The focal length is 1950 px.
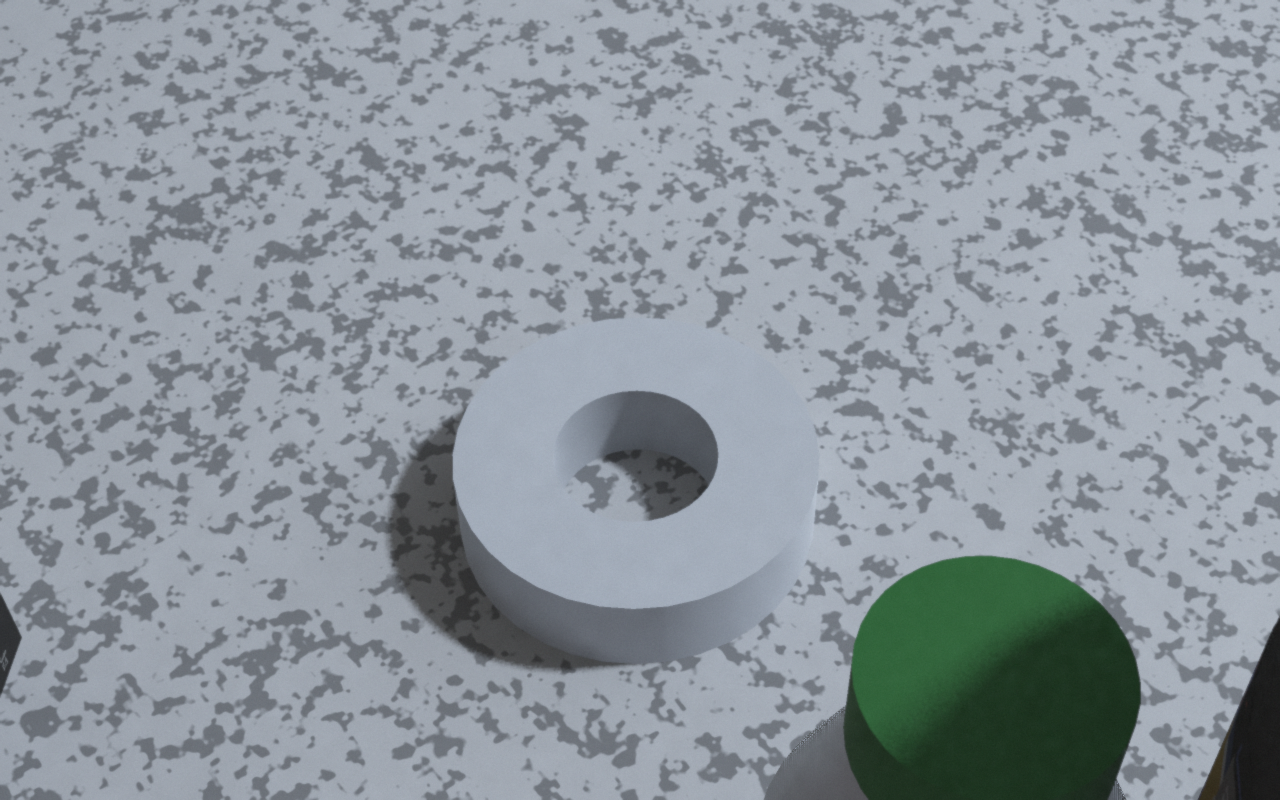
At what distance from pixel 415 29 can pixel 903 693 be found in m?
0.321

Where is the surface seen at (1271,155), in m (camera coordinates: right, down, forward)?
(0.147, -0.057, 0.454)

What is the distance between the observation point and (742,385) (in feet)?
1.273

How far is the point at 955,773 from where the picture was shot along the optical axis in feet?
0.645

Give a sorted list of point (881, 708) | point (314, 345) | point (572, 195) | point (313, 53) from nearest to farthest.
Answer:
point (881, 708) < point (314, 345) < point (572, 195) < point (313, 53)

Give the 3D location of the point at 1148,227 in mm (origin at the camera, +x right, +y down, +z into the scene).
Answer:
(115, -39, 440)

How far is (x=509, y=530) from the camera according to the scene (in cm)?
36.6

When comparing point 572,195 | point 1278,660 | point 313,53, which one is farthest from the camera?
point 313,53

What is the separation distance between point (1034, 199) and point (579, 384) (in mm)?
125

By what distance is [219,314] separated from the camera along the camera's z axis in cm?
42.7

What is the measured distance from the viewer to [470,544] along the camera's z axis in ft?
1.227

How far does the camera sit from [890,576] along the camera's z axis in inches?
15.02

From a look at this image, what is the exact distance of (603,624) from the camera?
14.17 inches

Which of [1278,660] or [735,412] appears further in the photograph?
[735,412]

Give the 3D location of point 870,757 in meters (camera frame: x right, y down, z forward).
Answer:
(0.024, 0.037, 0.203)

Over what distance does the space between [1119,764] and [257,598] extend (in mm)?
218

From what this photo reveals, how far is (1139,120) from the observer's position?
0.463 m

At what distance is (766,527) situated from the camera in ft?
1.201

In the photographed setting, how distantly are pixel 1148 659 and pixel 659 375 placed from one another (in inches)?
4.29

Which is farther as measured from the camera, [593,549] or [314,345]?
[314,345]

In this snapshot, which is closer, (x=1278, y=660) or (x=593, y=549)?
(x=1278, y=660)

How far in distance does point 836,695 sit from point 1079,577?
0.182 feet
